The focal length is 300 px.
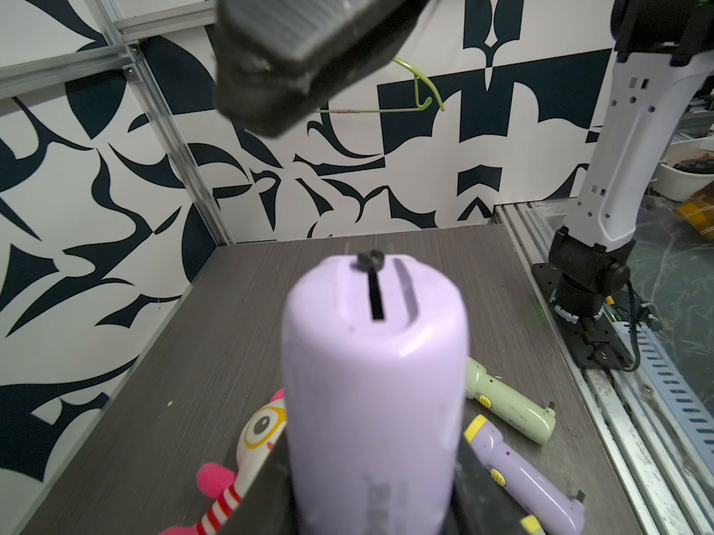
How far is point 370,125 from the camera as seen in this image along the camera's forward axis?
644 millimetres

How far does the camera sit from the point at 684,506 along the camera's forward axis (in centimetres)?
30.3

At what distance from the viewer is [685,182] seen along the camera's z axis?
23.25 inches

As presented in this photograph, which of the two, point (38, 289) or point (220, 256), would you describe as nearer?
point (38, 289)

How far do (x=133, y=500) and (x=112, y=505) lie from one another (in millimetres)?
26

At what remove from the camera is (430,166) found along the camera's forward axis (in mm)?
687

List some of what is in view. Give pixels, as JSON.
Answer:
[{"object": "flashlight", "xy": [374, 393]}, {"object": "black strap", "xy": [376, 297]}]

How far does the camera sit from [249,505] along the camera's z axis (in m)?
0.063

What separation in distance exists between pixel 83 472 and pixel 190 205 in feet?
1.695

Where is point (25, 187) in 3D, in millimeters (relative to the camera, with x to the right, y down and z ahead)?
(-475, -108, 440)

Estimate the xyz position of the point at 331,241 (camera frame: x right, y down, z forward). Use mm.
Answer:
(-61, -62, 740)

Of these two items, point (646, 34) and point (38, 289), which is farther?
point (38, 289)

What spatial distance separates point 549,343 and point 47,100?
33.40 inches

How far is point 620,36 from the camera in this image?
270mm

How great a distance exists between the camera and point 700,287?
0.468 m

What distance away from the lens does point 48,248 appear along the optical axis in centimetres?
46.2

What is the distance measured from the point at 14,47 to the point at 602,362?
928 mm

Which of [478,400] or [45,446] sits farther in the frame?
[45,446]
